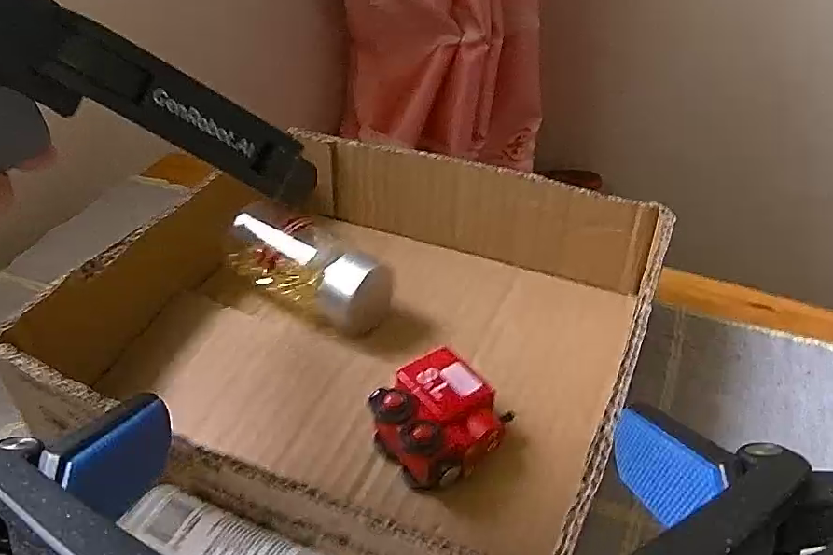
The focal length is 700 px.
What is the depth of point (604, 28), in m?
0.988
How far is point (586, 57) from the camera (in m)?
1.027
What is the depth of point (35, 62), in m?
0.157
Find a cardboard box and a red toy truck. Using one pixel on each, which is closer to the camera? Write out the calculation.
Cardboard box: at (530, 274), depth ≈ 41.9 cm
Red toy truck: at (437, 422), depth ≈ 28.1 cm
Depths: 28.1 < 41.9
Closer to the camera: red toy truck
